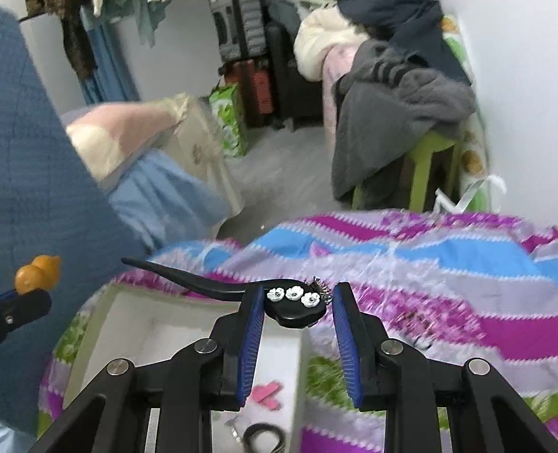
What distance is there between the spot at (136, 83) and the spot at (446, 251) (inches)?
100.9in

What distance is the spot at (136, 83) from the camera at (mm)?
2075mm

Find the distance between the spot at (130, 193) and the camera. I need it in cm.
46.3cm

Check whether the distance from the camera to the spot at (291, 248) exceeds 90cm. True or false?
false

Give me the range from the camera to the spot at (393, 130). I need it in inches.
24.9in

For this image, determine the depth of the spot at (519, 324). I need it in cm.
28.6cm

